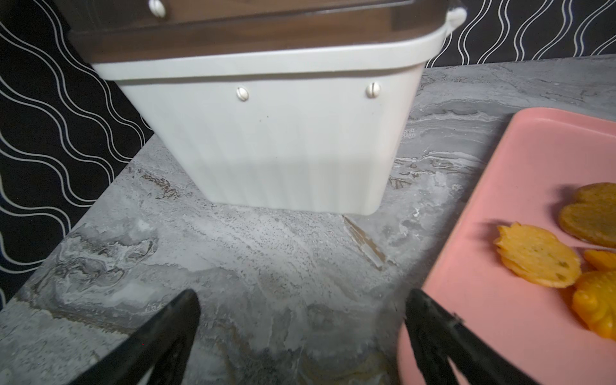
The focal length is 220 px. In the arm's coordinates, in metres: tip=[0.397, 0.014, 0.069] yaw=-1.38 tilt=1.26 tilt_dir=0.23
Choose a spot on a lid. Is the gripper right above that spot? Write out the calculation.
Lid: at (120, 29)
Where the gripper would land: (312, 336)
Offset right in the image ≈ -0.076 m
Offset up in the image ≈ 0.085 m
Image right, in the arm's axes = (cos(yaw), sin(yaw)) = (cos(-1.38), sin(-1.38)) = (0.190, -0.982)
Image up, in the arm's axes = (-sin(yaw), cos(yaw)) = (0.982, 0.190)
Move = offset right × image right + offset up × image up = -0.076 × (0.190, -0.982) + 0.085 × (0.982, 0.190) = (0.069, 0.091) m
Target = tip + move = (0.397, 0.014) + (0.069, 0.091) = (0.466, 0.105) m
Length of the move = √(0.069² + 0.091²) = 0.114 m
Lined up (within 0.02 m)? 0.114 ≥ 0.02, so no
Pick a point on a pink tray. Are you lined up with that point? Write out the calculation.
Pink tray: at (555, 154)
Where the gripper would land: (312, 336)
Offset right in the image ≈ 0.236 m
Offset up in the image ≈ 0.131 m
Image right, in the arm's axes = (cos(yaw), sin(yaw)) = (cos(-1.38), sin(-1.38)) = (0.190, -0.982)
Image up, in the arm's axes = (-sin(yaw), cos(yaw)) = (0.982, 0.190)
Move = offset right × image right + offset up × image up = 0.236 × (0.190, -0.982) + 0.131 × (0.982, 0.190) = (0.173, -0.207) m
Target = tip + move = (0.397, 0.014) + (0.173, -0.207) = (0.570, -0.193) m
Length of the move = √(0.173² + (-0.207)²) = 0.270 m
Lined up (within 0.02 m)? 0.270 ≥ 0.02, so no
